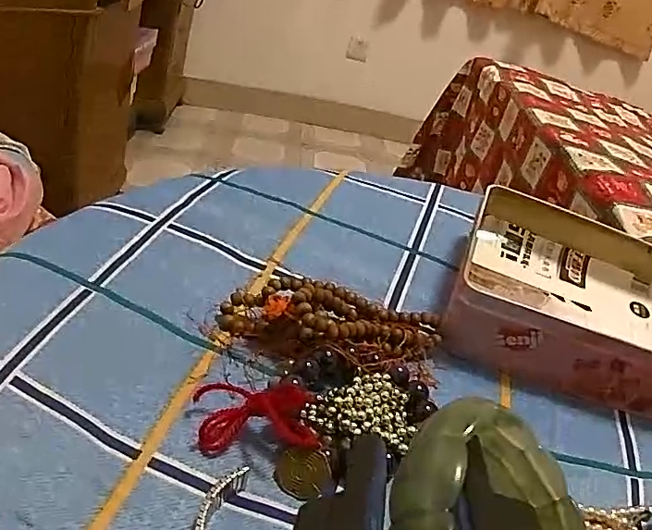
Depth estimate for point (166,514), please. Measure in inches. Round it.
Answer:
8 in
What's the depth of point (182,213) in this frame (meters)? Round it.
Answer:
0.38 m
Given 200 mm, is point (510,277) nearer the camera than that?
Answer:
No
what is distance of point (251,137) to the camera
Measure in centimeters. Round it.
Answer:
207 cm
